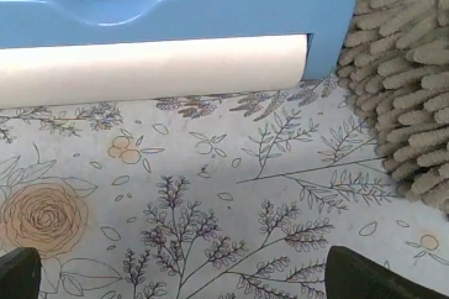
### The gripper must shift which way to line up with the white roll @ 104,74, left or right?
left

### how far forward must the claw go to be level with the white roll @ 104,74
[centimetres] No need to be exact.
10

